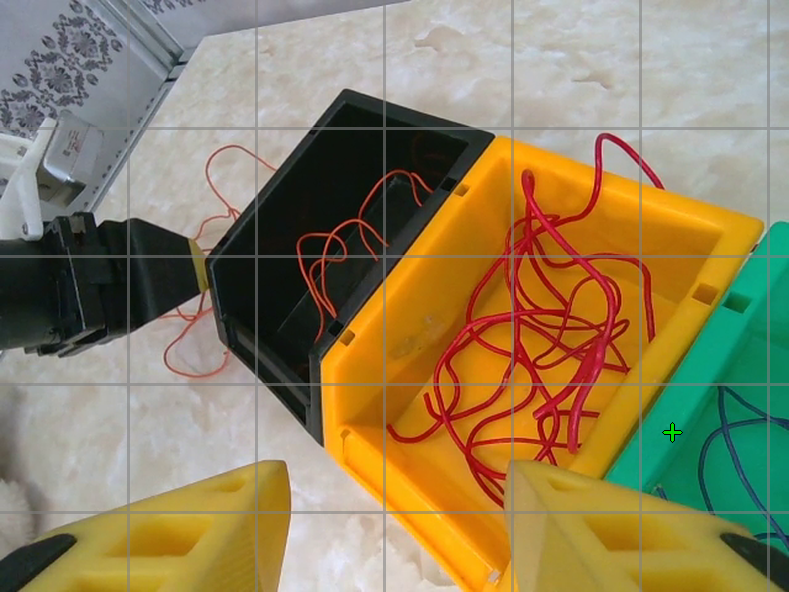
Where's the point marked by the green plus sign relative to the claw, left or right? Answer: right
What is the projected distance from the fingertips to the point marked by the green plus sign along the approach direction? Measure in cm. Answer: 5.2
